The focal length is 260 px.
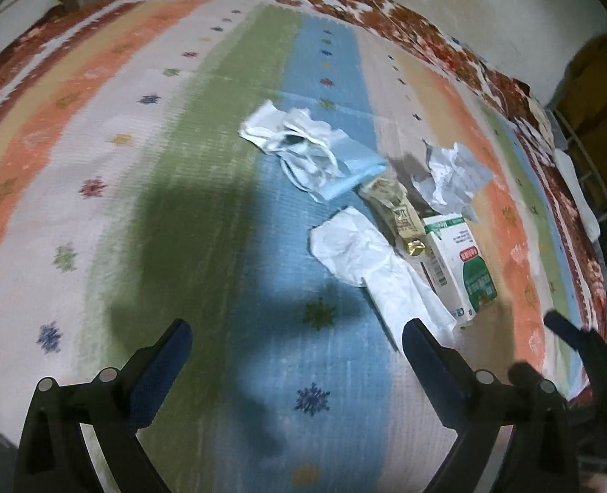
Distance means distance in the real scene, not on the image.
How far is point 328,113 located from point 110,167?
230mm

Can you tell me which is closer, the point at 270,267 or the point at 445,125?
the point at 270,267

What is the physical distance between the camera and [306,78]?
291 millimetres

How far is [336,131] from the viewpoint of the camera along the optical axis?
0.251 metres

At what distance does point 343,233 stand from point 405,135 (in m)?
0.198

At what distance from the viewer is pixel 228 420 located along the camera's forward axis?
128 millimetres

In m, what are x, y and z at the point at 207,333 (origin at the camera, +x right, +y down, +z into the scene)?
(-0.059, 0.054, 0.147)

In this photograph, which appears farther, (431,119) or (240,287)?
(431,119)

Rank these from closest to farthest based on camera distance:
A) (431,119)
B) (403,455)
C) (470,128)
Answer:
(403,455) → (431,119) → (470,128)

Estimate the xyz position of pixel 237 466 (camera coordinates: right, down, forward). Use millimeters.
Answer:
(-40, 137, 115)

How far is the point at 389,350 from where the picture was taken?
0.176 metres

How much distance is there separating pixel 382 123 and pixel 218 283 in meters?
0.268

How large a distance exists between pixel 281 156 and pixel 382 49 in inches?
18.93

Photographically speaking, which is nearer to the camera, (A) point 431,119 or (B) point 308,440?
(B) point 308,440

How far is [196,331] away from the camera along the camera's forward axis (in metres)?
0.145

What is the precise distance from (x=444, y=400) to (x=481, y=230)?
0.950 ft

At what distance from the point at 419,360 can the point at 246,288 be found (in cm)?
11.6

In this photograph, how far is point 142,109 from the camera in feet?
0.648

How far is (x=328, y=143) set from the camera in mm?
215

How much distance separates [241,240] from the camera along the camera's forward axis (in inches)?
7.01

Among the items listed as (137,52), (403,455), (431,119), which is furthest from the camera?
(431,119)

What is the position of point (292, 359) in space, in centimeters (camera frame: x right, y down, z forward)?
(-0.7, 7.2, 15.6)

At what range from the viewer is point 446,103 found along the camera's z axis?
1.387 ft
